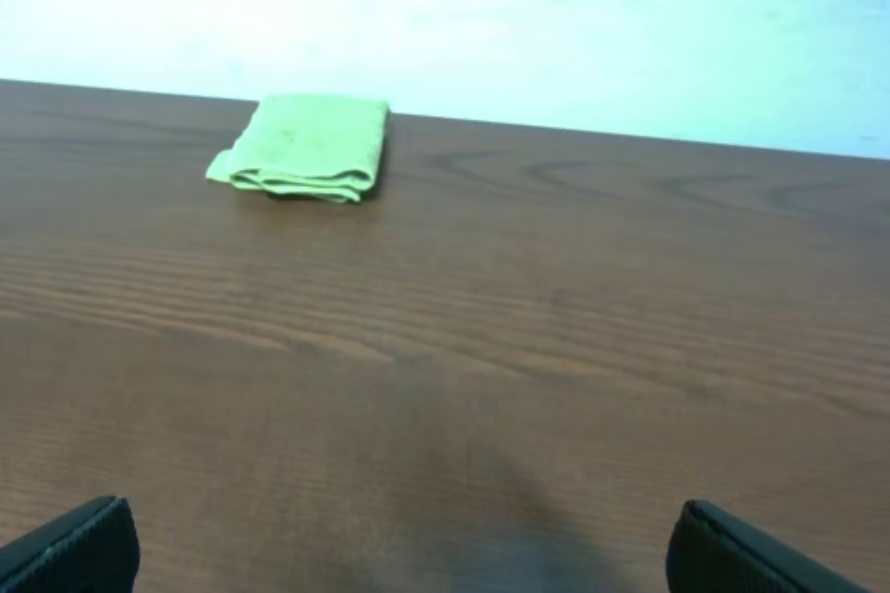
Question: What is the projected distance from the fingertips to the cloth seen at (308, 146) along the approach direction?
Answer: 40.4 cm

Question: I need to line up with the cloth seen at (308, 146). How far sideways?
Answer: left: 7.1 cm

